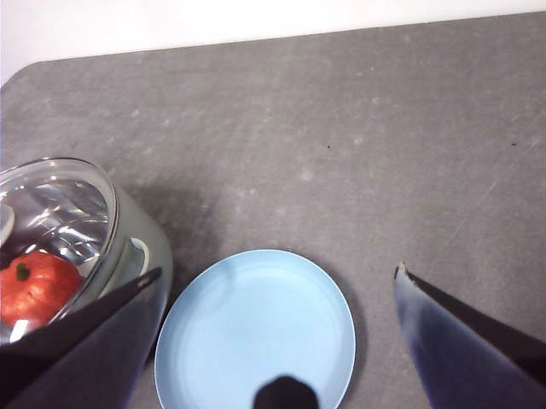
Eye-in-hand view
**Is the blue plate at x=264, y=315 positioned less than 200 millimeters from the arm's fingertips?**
No

